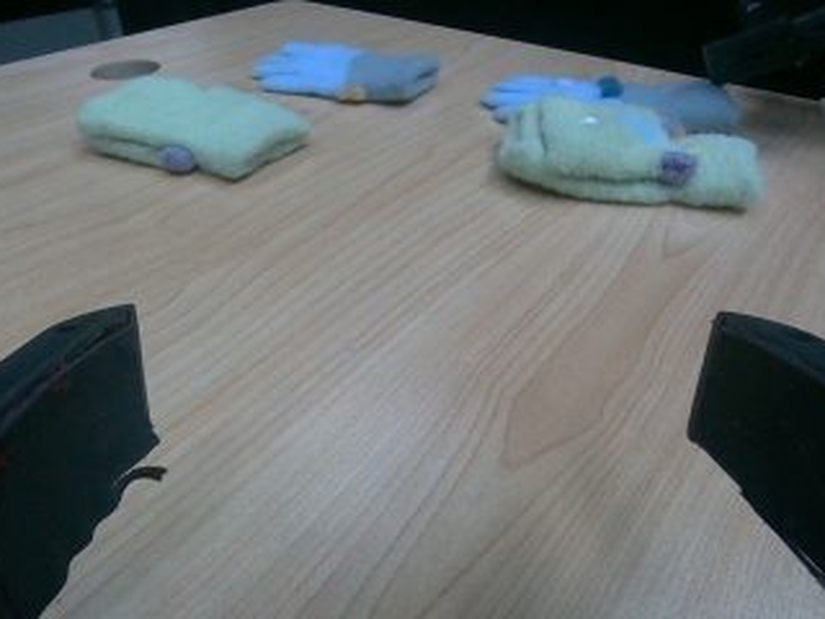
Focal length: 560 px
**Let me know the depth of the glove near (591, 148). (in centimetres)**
24.7 centimetres.

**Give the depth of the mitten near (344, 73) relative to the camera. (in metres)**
About 0.369 metres from the camera.

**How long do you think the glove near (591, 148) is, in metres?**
Around 0.111 metres long.

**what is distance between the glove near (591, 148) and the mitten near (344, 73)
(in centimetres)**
Roughly 18.7 centimetres.

